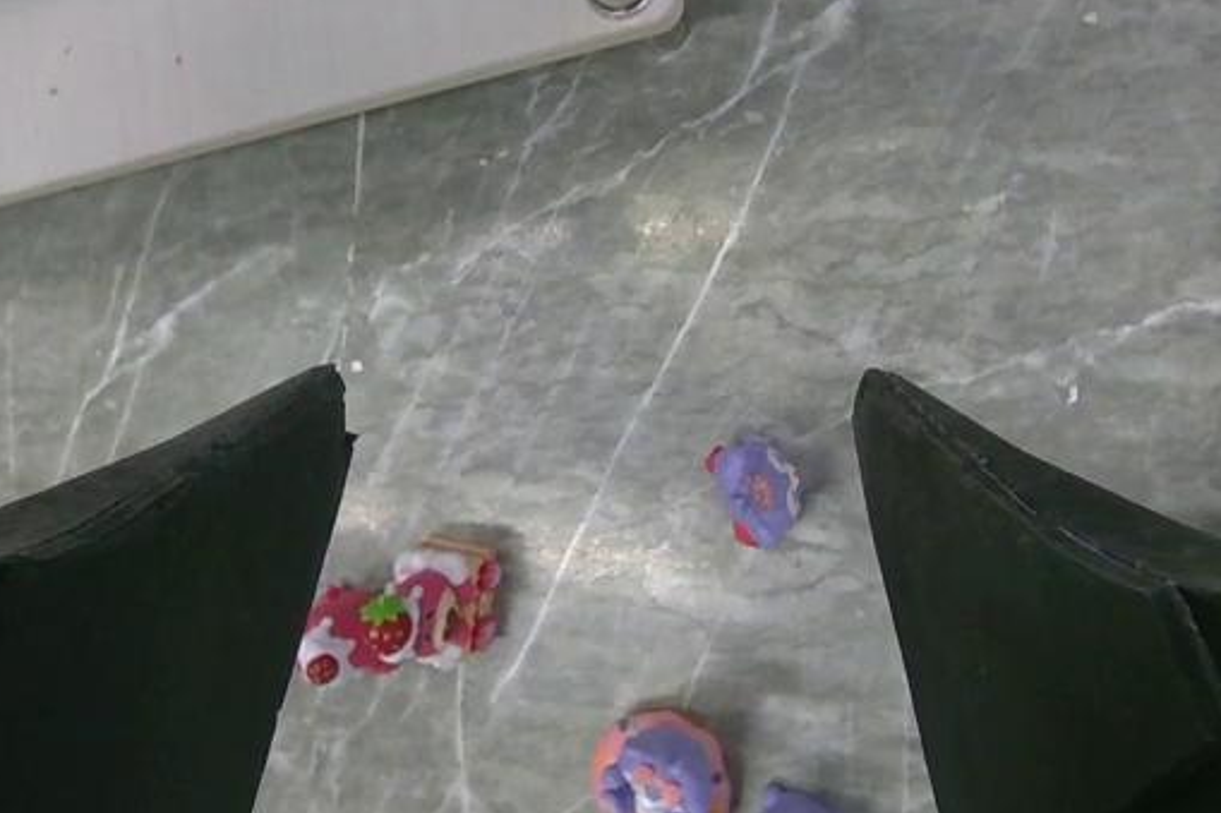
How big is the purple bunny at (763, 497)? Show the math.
Actual size ≈ 4.3 cm
Edge pixels: (739, 437), (781, 540)
Size in pixels = √((781 - 739)² + (540 - 437)²) = 111 px
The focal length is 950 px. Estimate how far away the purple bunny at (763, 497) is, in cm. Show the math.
Distance from the camera = focal length × actual size / size in pixels = 950 × 4.3 / 111 = 36.8 cm
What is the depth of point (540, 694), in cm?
44.0
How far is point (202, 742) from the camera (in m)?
0.10
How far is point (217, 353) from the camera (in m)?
0.50
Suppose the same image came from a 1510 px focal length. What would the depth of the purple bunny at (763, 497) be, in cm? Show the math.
Distance from the camera = focal length × actual size / size in pixels = 1510 × 4.3 / 111 = 58.5 cm
